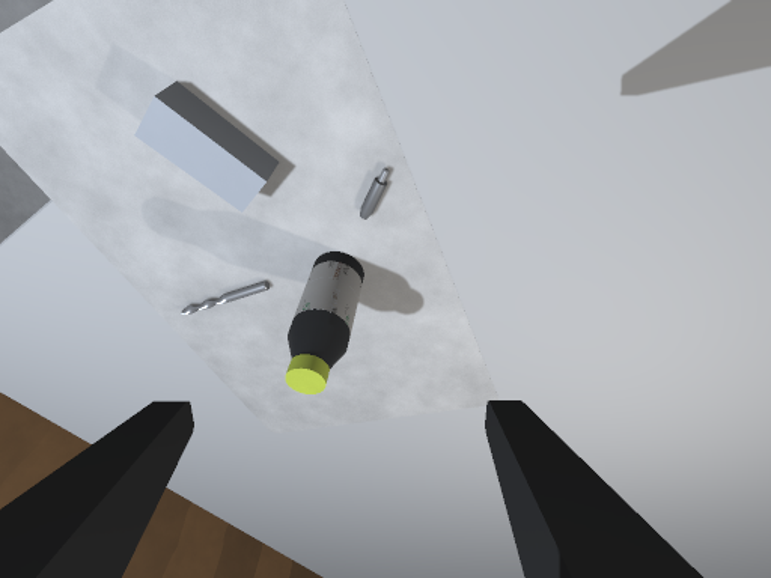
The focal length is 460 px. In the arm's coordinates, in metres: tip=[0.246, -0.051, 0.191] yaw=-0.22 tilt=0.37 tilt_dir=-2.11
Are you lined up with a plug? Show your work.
Plug: at (374, 194)
Where the gripper would land: (413, 76)
Error right in the image ~ -0.027 m
Error up in the image ~ -0.085 m
Image right, in the arm's axes = (cos(yaw), sin(yaw)) = (cos(-0.22), sin(-0.22)) = (0.976, -0.218)
Image up, in the arm's axes = (-sin(yaw), cos(yaw)) = (0.218, 0.976)
Move = error right * image right + error up * image up = -0.027 * (0.976, -0.218) + (-0.085) * (0.218, 0.976) = (-0.045, -0.077) m
New position = tip + move = (0.246, -0.051) + (-0.045, -0.077) = (0.201, -0.128) m
Distance to move = sqrt((-0.045)**2 + (-0.077)**2) = 0.089 m
Lined up (within 0.02 m)? 0.089 >= 0.02, so no
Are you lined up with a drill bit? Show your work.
Drill bit: at (229, 297)
Where the gripper would land: (413, 76)
Error right in the image ~ -0.173 m
Error up in the image ~ -0.209 m
Image right, in the arm's axes = (cos(yaw), sin(yaw)) = (cos(-0.22), sin(-0.22)) = (0.976, -0.218)
Image up, in the arm's axes = (-sin(yaw), cos(yaw)) = (0.218, 0.976)
Move = error right * image right + error up * image up = -0.173 * (0.976, -0.218) + (-0.209) * (0.218, 0.976) = (-0.214, -0.166) m
New position = tip + move = (0.246, -0.051) + (-0.214, -0.166) = (0.032, -0.217) m
Distance to move = sqrt((-0.214)**2 + (-0.166)**2) = 0.271 m
Lined up (within 0.02 m)? 0.271 >= 0.02, so no
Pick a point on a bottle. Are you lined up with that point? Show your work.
Bottle: at (323, 321)
Where the gripper would land: (413, 76)
Error right in the image ~ -0.056 m
Error up in the image ~ -0.151 m
Image right, in the arm's axes = (cos(yaw), sin(yaw)) = (cos(-0.22), sin(-0.22)) = (0.976, -0.218)
Image up, in the arm's axes = (-sin(yaw), cos(yaw)) = (0.218, 0.976)
Move = error right * image right + error up * image up = -0.056 * (0.976, -0.218) + (-0.151) * (0.218, 0.976) = (-0.088, -0.135) m
New position = tip + move = (0.246, -0.051) + (-0.088, -0.135) = (0.158, -0.186) m
Distance to move = sqrt((-0.088)**2 + (-0.135)**2) = 0.161 m
Lined up (within 0.02 m)? 0.161 >= 0.02, so no
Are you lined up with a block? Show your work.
Block: at (205, 145)
Where the gripper would land: (413, 76)
Error right in the image ~ -0.142 m
Error up in the image ~ -0.041 m
Image right, in the arm's axes = (cos(yaw), sin(yaw)) = (cos(-0.22), sin(-0.22)) = (0.976, -0.218)
Image up, in the arm's axes = (-sin(yaw), cos(yaw)) = (0.218, 0.976)
Move = error right * image right + error up * image up = -0.142 * (0.976, -0.218) + (-0.041) * (0.218, 0.976) = (-0.148, -0.009) m
New position = tip + move = (0.246, -0.051) + (-0.148, -0.009) = (0.098, -0.060) m
Distance to move = sqrt((-0.148)**2 + (-0.009)**2) = 0.148 m
Lined up (within 0.02 m)? 0.148 >= 0.02, so no
